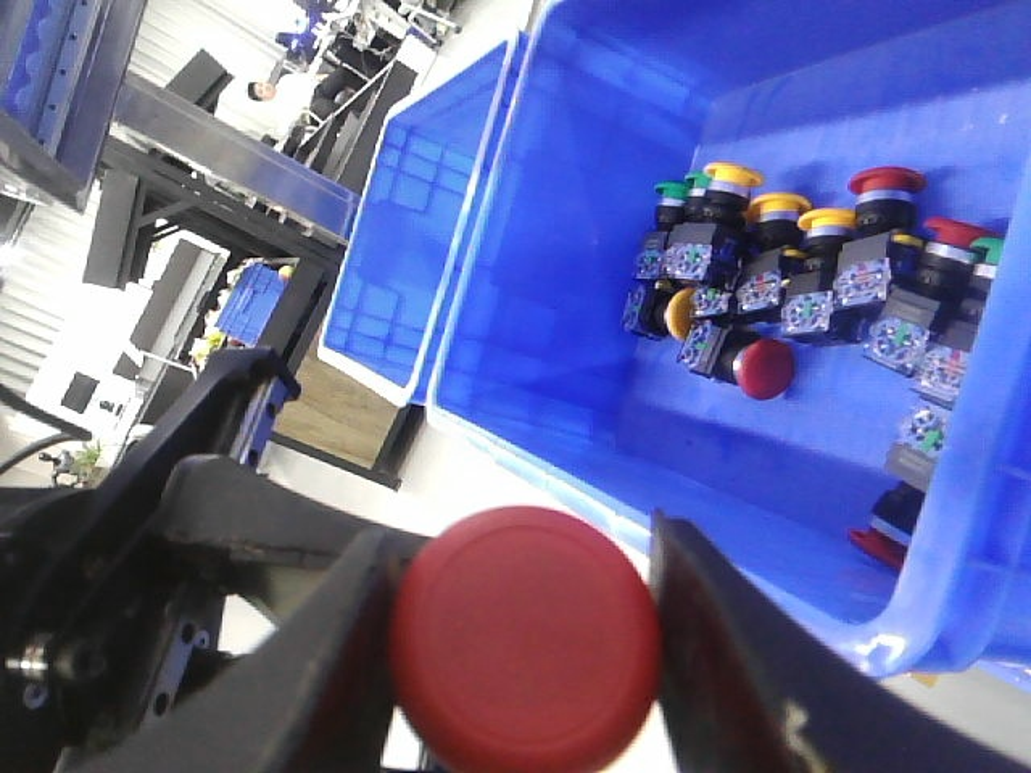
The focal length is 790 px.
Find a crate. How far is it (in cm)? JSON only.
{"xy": [438, 144], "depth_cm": 101.0}
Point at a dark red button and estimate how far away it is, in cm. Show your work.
Location: (524, 632)
Endpoints: (392, 640), (659, 640)
Size in the image = 659 - 392 = 267 px
Physical size ≈ 3.3 cm
Distance = focal length · physical size / size in the image = 790 · 3.3 / 267 = 9.8 cm
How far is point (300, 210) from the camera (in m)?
1.022
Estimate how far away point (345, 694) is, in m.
0.082
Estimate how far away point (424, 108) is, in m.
0.895
